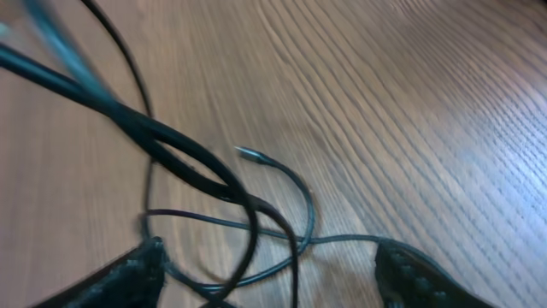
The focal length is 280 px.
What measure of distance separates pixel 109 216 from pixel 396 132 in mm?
311

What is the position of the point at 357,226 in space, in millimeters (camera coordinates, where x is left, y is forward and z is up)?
(-64, 213, -55)

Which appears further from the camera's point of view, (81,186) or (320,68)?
(81,186)

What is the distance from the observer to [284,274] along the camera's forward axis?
22.2cm

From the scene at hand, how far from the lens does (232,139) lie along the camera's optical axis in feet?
0.927

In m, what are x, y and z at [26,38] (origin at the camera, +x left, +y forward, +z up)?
(0.497, 0.554, 0.233)

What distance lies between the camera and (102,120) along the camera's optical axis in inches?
14.77

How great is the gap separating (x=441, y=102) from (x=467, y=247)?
0.358ft

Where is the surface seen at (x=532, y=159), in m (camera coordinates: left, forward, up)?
(-0.173, 0.185, -0.004)

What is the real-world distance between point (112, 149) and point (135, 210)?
98 mm

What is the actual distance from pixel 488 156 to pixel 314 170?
0.126 meters

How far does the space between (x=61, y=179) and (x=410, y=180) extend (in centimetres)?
41.8

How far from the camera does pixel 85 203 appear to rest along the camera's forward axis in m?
0.335

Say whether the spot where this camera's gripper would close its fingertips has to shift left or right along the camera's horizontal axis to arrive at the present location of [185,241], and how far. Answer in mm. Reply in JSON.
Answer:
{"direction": "left", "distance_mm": 85}

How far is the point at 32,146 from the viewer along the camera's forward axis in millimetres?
420

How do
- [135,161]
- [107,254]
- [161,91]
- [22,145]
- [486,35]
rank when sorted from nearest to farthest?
[486,35]
[107,254]
[135,161]
[161,91]
[22,145]

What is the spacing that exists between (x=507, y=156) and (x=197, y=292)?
0.866 feet

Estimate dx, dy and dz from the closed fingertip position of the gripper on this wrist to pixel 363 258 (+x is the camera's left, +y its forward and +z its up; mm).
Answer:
(-67, 109, -43)

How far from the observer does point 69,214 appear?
339 millimetres

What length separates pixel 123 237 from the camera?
0.970 feet

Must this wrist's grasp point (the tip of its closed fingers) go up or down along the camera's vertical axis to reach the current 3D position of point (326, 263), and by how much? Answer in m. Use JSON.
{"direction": "down", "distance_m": 0.050}

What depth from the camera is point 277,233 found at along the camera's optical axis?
0.768ft

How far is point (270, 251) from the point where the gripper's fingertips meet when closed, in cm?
14.4

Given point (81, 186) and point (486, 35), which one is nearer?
point (486, 35)

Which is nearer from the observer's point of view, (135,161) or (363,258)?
(363,258)

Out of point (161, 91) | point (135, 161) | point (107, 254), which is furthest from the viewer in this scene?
point (161, 91)

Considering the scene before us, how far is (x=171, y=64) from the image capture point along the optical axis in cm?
35.8
